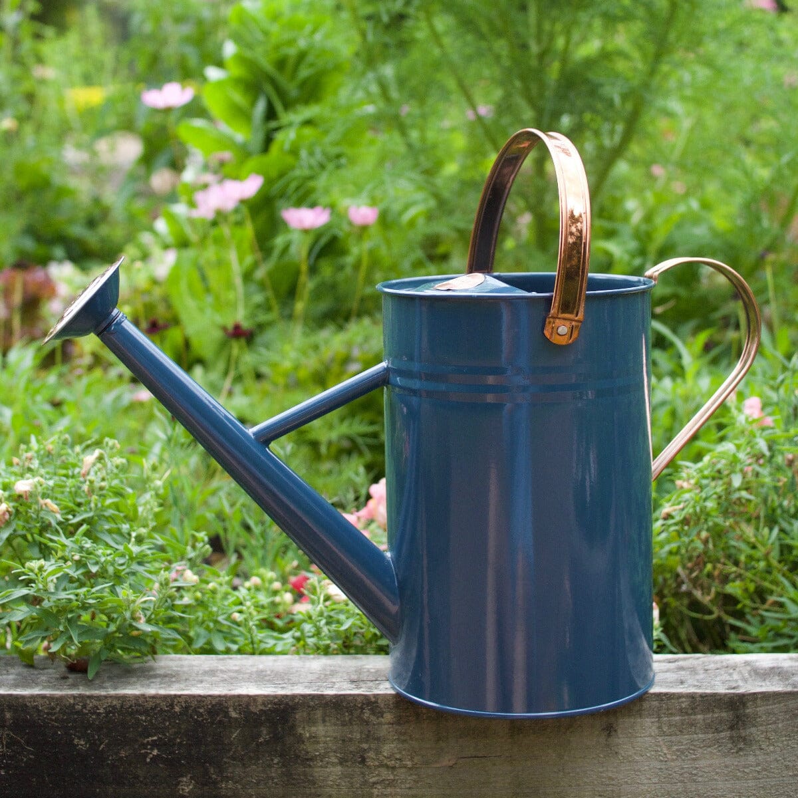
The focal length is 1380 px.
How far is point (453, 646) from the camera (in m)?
0.764
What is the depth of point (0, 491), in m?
0.847
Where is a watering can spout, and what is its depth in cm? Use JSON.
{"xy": [243, 456], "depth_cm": 77.0}
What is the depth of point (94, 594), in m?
0.809
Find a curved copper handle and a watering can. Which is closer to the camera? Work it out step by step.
Curved copper handle: at (735, 372), depth ≈ 83.8 cm
Watering can: at (483, 463), depth ≈ 74.7 cm
Compare the depths: 74.7 < 83.8
Closer: watering can
